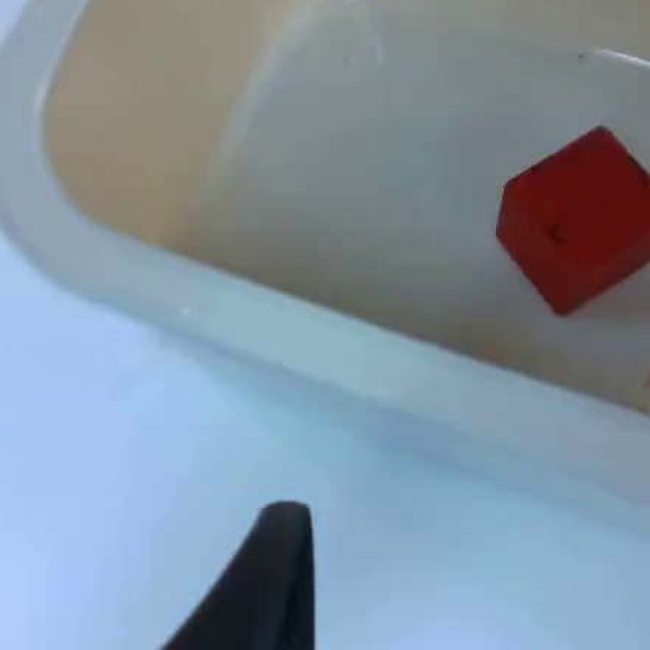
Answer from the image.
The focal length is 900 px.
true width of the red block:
6.3 cm.
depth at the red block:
35.2 cm.
